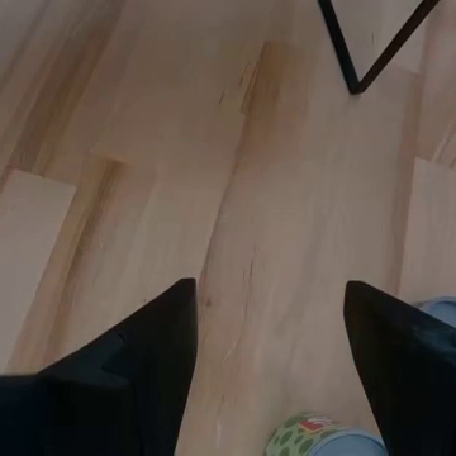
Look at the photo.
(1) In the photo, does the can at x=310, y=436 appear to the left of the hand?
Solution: No
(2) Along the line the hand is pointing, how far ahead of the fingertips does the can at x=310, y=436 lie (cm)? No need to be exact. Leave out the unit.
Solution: 7
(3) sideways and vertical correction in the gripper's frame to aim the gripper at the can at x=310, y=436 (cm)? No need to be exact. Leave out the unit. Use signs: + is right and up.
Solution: (3, -12)
